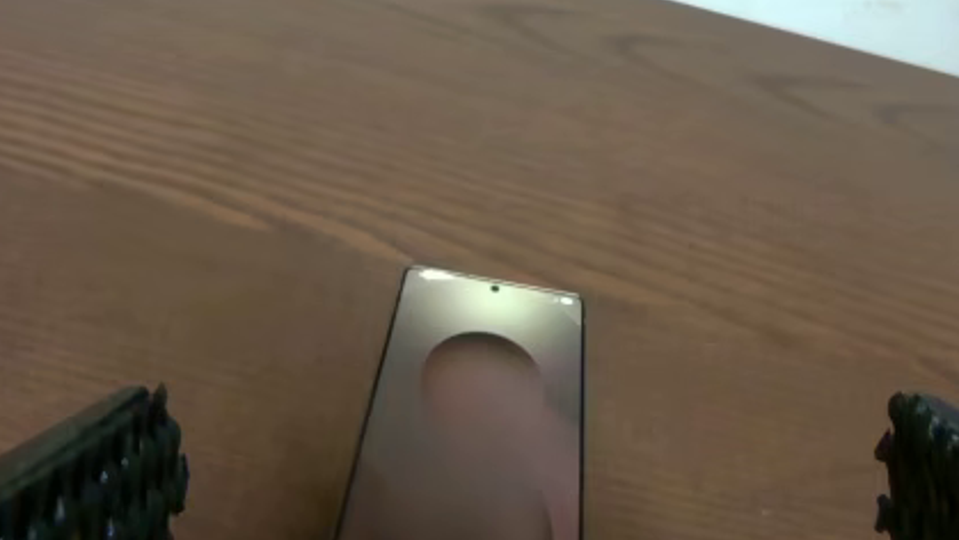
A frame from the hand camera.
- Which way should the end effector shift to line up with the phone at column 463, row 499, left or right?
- Left
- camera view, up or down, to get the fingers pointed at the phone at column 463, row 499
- Down
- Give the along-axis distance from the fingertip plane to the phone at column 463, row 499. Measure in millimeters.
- Approximately 104 mm
